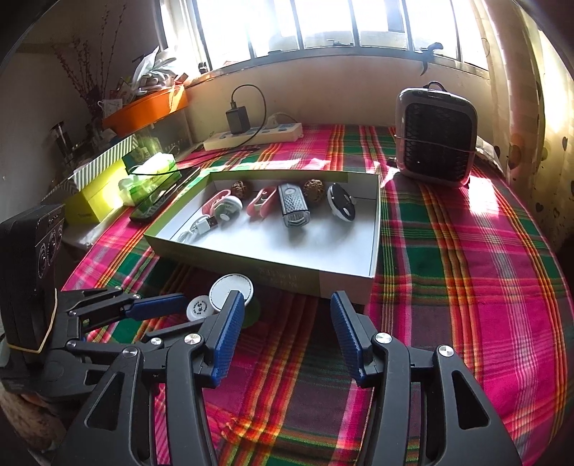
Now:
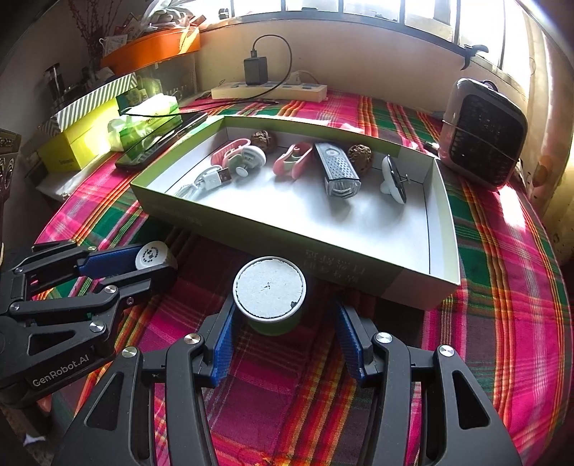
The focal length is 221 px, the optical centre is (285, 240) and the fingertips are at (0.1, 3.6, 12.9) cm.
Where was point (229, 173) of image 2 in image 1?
[216, 219]
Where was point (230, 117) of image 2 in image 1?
[214, 173]
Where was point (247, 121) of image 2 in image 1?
[227, 175]
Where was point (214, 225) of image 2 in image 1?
[206, 259]
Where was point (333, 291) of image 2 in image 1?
[285, 296]
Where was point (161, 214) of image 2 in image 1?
[169, 255]
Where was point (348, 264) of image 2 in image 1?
[287, 274]
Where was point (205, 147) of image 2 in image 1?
[198, 199]
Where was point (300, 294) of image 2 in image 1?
[248, 296]
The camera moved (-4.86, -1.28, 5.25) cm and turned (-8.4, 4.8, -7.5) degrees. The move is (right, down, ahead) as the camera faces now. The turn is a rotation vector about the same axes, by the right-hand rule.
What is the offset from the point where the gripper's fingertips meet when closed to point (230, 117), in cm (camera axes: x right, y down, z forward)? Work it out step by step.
In image 1: (214, 173)
Lens distortion: too large to triangulate
Estimated depth ≈ 22.7 cm
Right of the camera ≈ -6.5 cm
Down from the camera ≈ -14.6 cm
From the fingertips = (right, down, depth) − fingertips = (-6.5, -14.6, 22.7) − (0.1, 3.6, 12.9) = (-6.6, -18.2, 9.8) cm
If I closed now, would that point be between the fingertips? no
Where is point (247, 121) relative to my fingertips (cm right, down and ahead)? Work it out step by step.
In image 1: (227, 175)
Lens distortion: significant, but it mostly cancels in the depth
Without the rotation = (227, 175) rotated by (8.4, -4.8, 7.5) degrees = (215, 127)
Parallax in x = 215 − 247 = -32 px
Pixels from centre = 215 − 285 = -70 px
Depth = (focal length × move right − pixels from centre × move ahead) ÷ parallax = (221 × (-4.86) − (-70) × 5.25) ÷ (-32) = (-1074.06 − (-367.5)) ÷ (-32) = -706.56 ÷ (-32) = 22.1 cm
Right of the camera ≈ -4.2 cm
Down from the camera ≈ -13.4 cm
From the fingertips = (right, down, depth) − fingertips = (-4.2, -13.4, 22.1) − (0.1, 3.6, 12.9) = (-4.3, -17.0, 9.2) cm
If I closed now, would that point be between the fingertips? no
